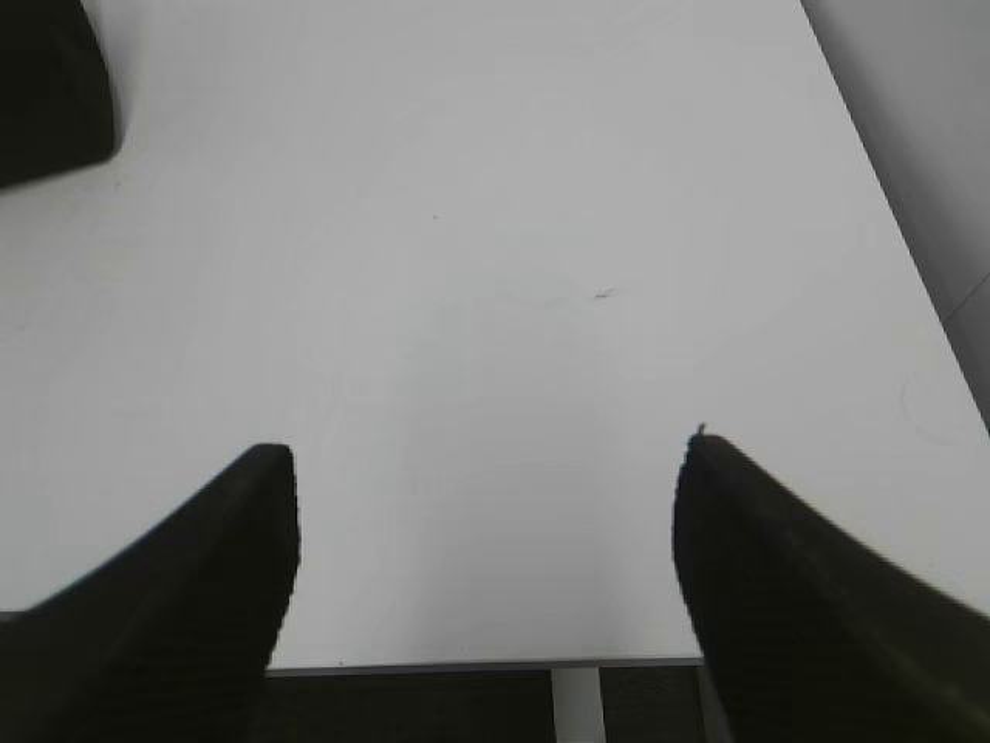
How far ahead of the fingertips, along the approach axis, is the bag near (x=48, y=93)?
304 mm.

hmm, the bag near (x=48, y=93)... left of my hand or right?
Left.

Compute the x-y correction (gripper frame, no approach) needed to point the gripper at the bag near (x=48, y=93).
214 mm left, 29 mm up.

